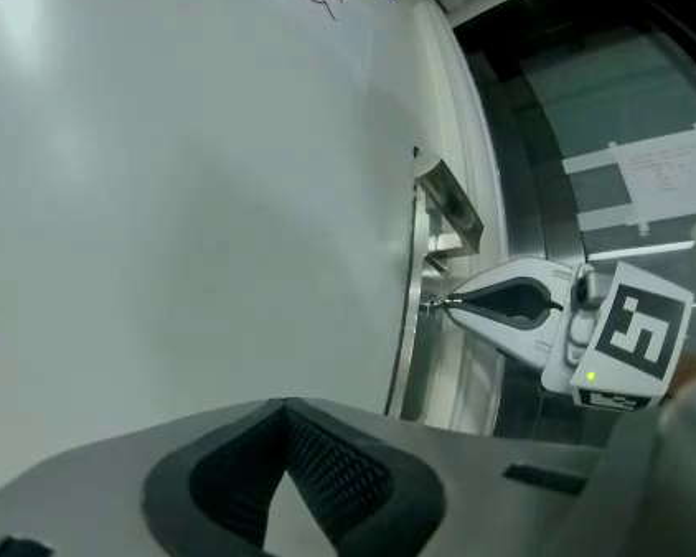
What's the distance to the point at (208, 323) from the camera position? Report lengths in mm.
Answer:
It's about 115 mm away.
Is the point at (497, 201) more than 900 mm from where the picture was taken? Answer yes or no.
Answer:
no
Is the point at (426, 318) nearer than 100 mm to the camera or not? Answer yes or no.
Answer:
no
Guess how far the point at (200, 200) is from the lens. Report lengths in mm.
Answer:
Roughly 115 mm from the viewpoint.
Need depth of the point at (269, 389) from the camera. Report lengths in mm.
Answer:
Roughly 139 mm.
Of the point at (261, 63) and the point at (206, 368), which sits deeper in the scene?
Answer:
The point at (261, 63) is further away.
What is the distance between the point at (426, 318) and the point at (200, 200), measured point to point? Report lengths in mm.
Answer:
~236 mm
Estimate the distance that separates the point at (261, 63) and the point at (206, 368). Report lengths in mm.
Answer:
About 222 mm apart.
